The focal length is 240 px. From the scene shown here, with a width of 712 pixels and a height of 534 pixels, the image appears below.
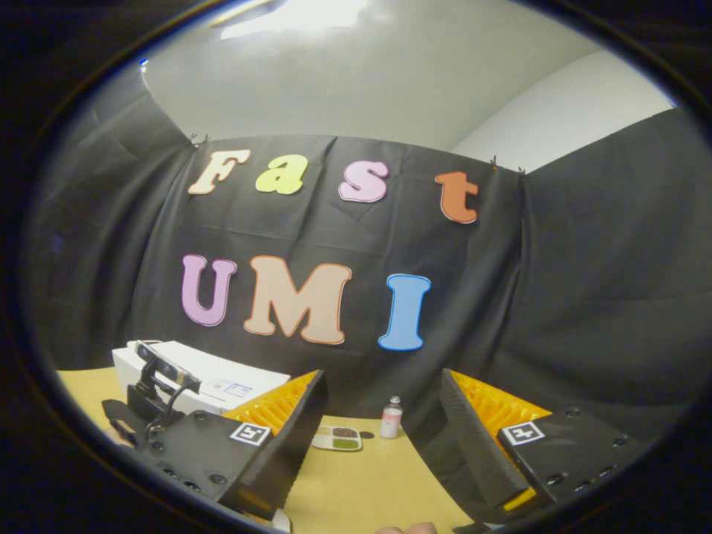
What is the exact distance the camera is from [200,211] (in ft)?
2.716

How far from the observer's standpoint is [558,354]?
0.467m

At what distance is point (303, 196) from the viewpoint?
85.2 cm

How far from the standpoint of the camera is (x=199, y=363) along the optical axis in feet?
1.695

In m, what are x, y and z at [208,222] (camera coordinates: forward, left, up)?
(0.819, 0.614, 0.204)

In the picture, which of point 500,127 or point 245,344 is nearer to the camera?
point 245,344

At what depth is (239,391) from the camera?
0.422m

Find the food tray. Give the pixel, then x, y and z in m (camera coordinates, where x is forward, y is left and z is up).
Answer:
(337, 437), at (0.564, 0.085, -0.606)

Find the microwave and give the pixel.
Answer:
[208,378]

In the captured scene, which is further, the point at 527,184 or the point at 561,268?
the point at 527,184

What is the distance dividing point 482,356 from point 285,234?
2.971 feet

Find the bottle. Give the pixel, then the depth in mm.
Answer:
(391, 417), 598 mm

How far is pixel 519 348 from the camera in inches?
25.08

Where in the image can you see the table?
(371, 482)

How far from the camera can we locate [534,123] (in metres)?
0.739

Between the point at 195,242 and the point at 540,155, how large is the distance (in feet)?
5.129

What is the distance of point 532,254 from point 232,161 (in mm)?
1336

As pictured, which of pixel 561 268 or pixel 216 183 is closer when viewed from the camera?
pixel 561 268

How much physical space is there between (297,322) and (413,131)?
187.1cm

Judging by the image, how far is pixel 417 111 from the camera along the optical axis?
1.423 meters

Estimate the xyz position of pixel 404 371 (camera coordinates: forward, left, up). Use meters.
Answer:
(0.770, -0.166, -0.430)
